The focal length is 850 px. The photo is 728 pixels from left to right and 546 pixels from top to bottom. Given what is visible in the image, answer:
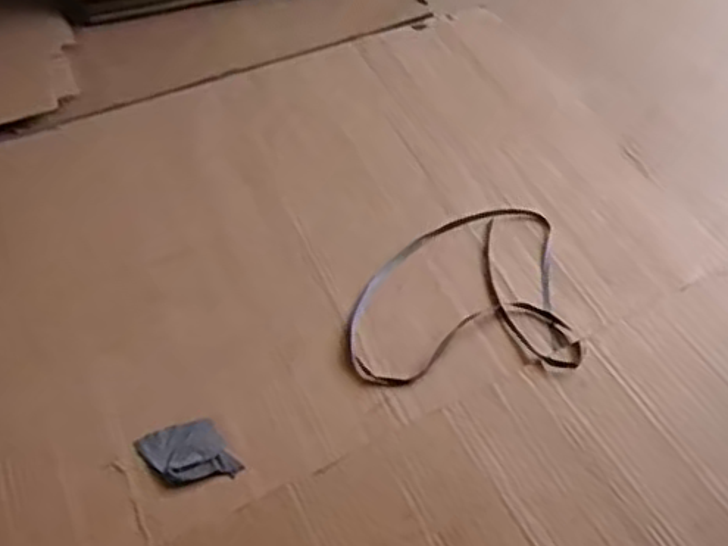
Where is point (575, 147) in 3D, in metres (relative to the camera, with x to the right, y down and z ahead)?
(0.482, -0.286, 1.913)

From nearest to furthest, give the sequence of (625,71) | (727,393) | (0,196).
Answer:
1. (727,393)
2. (0,196)
3. (625,71)

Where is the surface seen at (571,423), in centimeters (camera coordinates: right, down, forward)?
(36.7, 26.6, 147.5)

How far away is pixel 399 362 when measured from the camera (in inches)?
63.10

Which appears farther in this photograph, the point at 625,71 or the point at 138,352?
the point at 625,71

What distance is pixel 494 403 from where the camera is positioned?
1.52m

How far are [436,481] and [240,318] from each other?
521mm

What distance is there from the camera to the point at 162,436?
5.021ft

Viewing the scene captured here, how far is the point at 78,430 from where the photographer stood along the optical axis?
1579 mm

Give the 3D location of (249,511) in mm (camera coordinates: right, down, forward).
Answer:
(-190, 399, 1448)

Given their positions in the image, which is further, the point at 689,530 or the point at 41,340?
the point at 41,340

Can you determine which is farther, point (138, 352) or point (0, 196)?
point (0, 196)

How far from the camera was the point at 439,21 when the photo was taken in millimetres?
2227

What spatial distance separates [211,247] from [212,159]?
0.24m

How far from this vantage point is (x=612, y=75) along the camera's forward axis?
208.3cm

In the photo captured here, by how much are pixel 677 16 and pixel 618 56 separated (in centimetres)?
24.4

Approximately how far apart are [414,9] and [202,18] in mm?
535

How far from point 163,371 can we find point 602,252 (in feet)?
2.94

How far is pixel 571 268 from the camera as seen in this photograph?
170.5 cm

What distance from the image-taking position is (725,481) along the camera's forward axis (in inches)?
53.56

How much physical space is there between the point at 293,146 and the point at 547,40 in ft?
2.43

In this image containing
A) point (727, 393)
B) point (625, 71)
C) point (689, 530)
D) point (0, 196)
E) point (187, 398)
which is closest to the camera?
point (689, 530)

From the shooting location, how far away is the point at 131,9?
2.29 metres
